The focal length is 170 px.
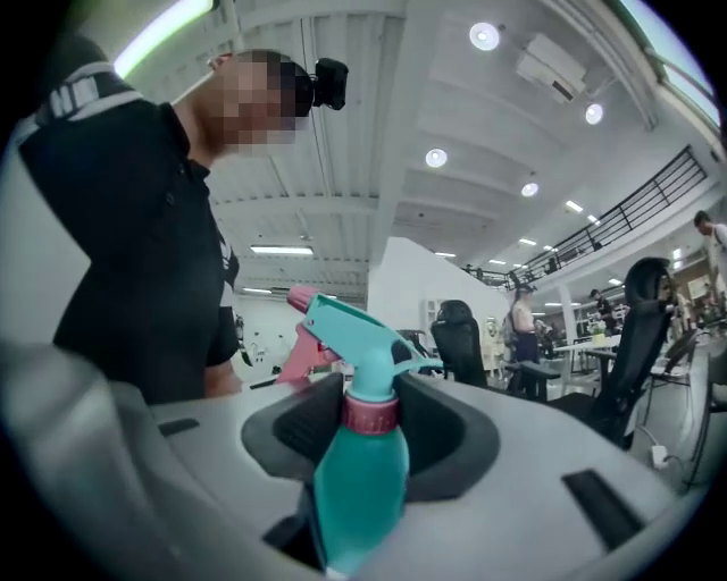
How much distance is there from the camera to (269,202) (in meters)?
1.928

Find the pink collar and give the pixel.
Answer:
[370, 413]
